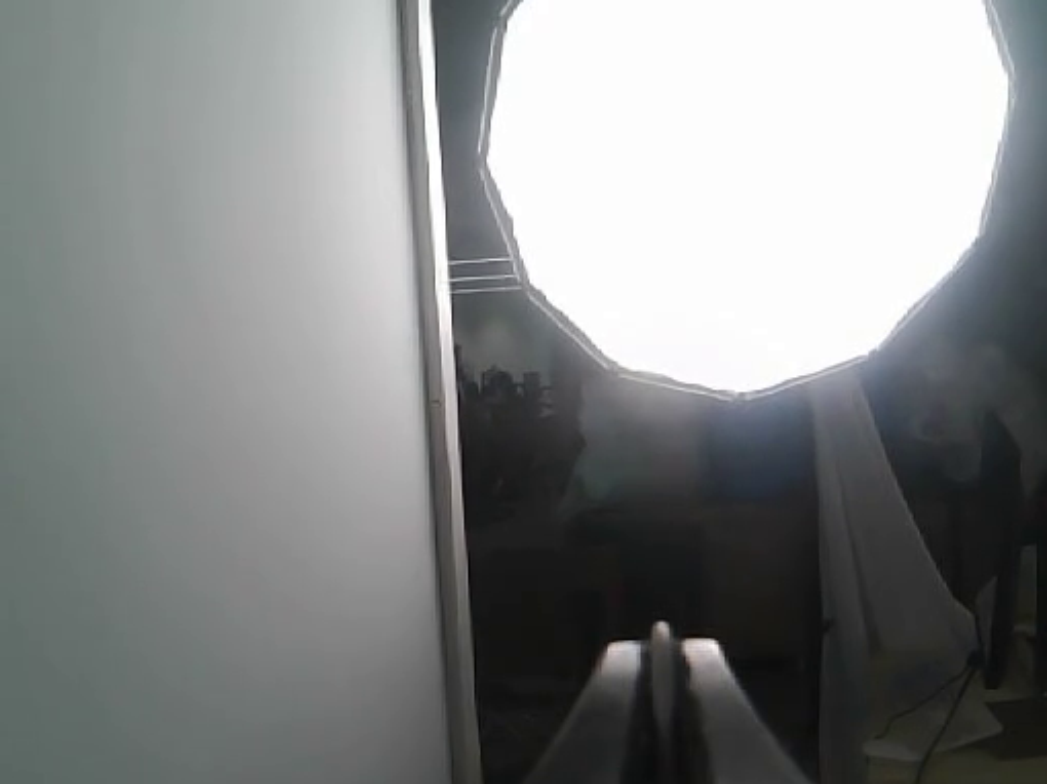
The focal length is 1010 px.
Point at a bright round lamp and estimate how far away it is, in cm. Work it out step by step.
Position in the image: (746, 185)
Opposite edges: (493, 197), (986, 197)
Apparent size = 986 - 493 = 493 px
Actual size ≈ 86.2 cm
Depth = focal length * actual size / apparent size = 1010 * 86.2 / 493 = 176.6 cm
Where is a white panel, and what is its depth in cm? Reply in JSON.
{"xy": [202, 493], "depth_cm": 93.3}
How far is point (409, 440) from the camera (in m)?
1.385
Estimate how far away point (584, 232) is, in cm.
183.5
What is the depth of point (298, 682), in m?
1.096
